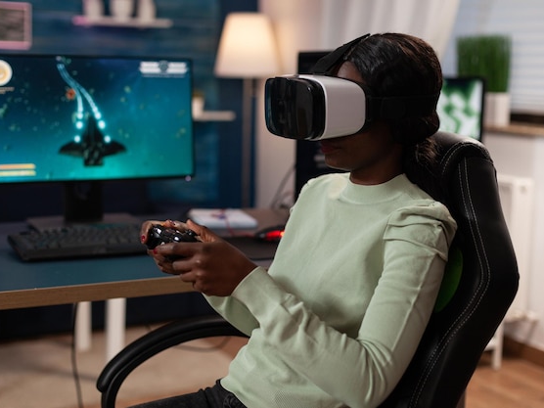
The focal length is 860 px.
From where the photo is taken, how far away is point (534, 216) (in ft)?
10.8

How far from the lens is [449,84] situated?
3.04 metres

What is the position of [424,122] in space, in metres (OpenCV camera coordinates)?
(0.23, -0.12, 1.29)

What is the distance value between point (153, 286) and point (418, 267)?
78 cm

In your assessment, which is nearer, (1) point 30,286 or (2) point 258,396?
(2) point 258,396

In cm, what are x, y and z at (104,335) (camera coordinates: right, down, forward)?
(-70, 55, 361)

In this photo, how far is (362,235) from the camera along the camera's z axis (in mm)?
1306

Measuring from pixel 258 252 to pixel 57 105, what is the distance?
27.4 inches

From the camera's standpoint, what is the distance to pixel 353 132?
4.15 feet

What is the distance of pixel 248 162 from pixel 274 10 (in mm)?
815

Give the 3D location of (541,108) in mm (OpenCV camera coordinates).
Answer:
(1065, -379, 3405)

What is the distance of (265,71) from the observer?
13.9 ft

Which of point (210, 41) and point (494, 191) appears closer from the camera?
point (494, 191)

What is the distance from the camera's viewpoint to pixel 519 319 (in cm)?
328

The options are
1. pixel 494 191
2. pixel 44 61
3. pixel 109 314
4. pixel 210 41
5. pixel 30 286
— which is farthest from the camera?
pixel 210 41

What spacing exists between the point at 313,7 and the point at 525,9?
1158mm

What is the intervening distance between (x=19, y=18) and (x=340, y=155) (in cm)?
302

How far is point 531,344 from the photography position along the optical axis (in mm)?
3338

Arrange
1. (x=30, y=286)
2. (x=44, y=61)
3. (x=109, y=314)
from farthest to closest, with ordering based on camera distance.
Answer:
(x=109, y=314) > (x=44, y=61) > (x=30, y=286)

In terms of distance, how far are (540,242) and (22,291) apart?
2.19 m

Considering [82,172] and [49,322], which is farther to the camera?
[49,322]

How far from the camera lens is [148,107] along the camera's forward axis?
239 centimetres

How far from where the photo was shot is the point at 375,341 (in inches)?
45.9
